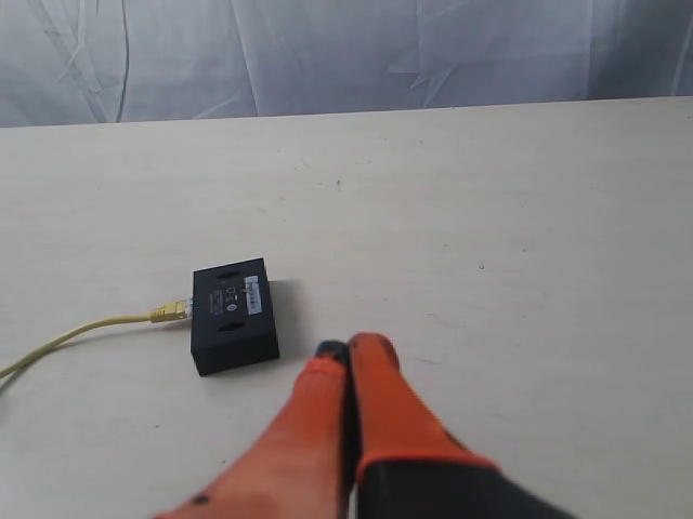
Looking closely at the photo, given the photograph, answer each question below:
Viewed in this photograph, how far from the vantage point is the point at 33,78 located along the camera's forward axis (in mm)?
849

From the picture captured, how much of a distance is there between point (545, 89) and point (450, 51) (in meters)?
0.14

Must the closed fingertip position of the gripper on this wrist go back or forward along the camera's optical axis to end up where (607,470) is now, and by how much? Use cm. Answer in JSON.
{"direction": "forward", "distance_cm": 15.6}

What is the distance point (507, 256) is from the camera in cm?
42.2

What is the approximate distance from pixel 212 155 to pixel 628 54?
0.55 metres

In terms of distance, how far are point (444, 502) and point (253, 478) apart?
23 mm

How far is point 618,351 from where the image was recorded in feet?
1.11

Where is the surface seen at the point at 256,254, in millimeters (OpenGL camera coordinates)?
(-76, -15, -453)

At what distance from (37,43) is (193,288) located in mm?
645

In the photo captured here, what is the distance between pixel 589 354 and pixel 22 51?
88.5 cm

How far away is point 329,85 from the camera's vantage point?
79.2 centimetres

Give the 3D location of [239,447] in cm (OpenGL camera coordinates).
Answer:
(-6.0, -11.9, -30.4)

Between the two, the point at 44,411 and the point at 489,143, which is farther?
the point at 489,143

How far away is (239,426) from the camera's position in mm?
315

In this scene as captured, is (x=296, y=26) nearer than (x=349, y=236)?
No

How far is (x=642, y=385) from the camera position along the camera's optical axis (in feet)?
1.04

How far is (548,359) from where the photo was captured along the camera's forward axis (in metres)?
0.34

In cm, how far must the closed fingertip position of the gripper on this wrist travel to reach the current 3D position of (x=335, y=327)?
25.7

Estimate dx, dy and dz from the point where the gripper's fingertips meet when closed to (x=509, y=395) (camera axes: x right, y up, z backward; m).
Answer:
(0.095, -0.060, -0.197)

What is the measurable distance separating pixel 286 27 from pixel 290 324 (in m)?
0.51

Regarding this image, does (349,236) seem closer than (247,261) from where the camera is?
No

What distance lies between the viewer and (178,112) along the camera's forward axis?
856mm

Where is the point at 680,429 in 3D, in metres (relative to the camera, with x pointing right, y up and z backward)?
(0.181, -0.104, -0.291)

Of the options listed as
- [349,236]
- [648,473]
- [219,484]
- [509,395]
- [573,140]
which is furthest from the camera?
[573,140]

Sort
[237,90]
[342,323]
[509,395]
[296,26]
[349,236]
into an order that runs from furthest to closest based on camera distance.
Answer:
[237,90] → [296,26] → [349,236] → [342,323] → [509,395]

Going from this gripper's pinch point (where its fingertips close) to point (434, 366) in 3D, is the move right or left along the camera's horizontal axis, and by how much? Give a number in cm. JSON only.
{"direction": "right", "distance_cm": 5.5}

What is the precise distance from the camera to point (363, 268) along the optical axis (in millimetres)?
426
